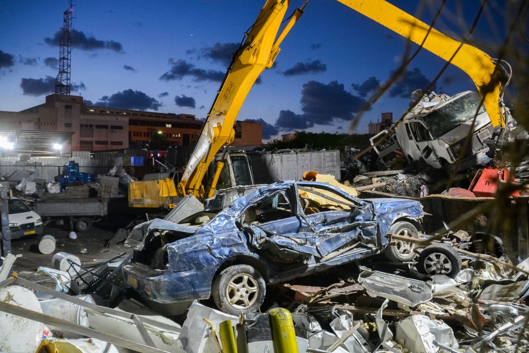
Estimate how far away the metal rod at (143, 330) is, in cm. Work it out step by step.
Opposite edges: (133, 314), (151, 347)
Actual span ~ 33.8 cm
Span in pixels = sqrt((151 - 133)**2 + (347 - 314)**2) = 38 px
Focal length ~ 400 px
Distance from the camera = focal length * actual span / span in pixels = 400 * 33.8 / 38 = 355.8 cm
